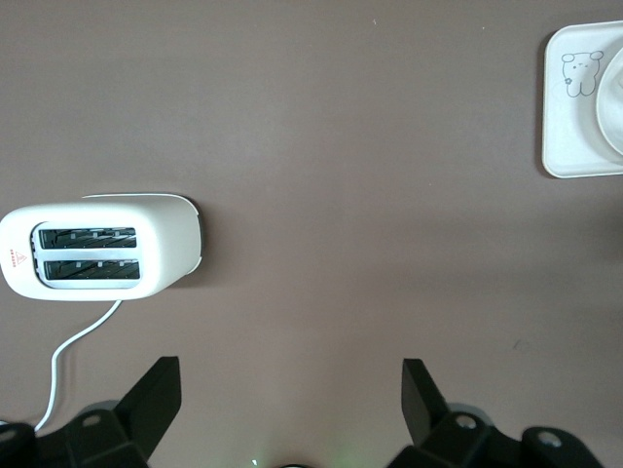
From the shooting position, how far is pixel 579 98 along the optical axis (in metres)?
0.57

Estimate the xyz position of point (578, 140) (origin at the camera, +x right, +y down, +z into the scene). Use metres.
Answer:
(0.410, -0.151, 0.580)

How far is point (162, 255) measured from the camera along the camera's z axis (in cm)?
47.9

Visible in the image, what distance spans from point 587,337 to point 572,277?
11.2 centimetres

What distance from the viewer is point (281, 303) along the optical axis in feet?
2.10

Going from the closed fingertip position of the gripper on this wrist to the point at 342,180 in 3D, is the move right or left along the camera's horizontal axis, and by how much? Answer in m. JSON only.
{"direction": "right", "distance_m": 0.054}

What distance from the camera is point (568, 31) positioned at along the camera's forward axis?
0.56 m

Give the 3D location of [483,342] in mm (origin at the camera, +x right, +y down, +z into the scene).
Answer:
(289, 179, 643)

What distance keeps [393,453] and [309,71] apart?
67.4cm

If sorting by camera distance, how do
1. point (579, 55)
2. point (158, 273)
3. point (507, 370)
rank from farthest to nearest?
point (507, 370)
point (579, 55)
point (158, 273)

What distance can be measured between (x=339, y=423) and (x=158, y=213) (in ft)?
1.57

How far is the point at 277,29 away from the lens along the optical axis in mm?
570

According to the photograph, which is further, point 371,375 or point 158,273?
point 371,375

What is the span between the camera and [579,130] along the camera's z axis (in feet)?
1.90

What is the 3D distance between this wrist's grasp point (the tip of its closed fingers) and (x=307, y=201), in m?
0.46

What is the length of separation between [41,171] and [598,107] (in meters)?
0.89

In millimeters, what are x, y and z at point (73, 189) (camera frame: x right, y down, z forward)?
(-399, -80, 620)

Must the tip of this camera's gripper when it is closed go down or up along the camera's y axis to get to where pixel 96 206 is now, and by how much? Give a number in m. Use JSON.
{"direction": "up", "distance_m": 0.103}

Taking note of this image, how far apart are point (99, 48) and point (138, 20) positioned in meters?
0.07

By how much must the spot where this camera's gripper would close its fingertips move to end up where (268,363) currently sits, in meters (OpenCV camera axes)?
(-0.071, 0.156, 0.496)

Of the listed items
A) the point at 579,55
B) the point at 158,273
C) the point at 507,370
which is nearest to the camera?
the point at 158,273

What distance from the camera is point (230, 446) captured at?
68.9 centimetres

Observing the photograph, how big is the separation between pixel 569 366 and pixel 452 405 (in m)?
0.21

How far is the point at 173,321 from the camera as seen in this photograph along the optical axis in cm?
65.3

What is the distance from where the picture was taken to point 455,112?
1.913ft

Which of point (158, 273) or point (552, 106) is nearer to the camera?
point (158, 273)

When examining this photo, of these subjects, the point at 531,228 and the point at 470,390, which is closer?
the point at 531,228
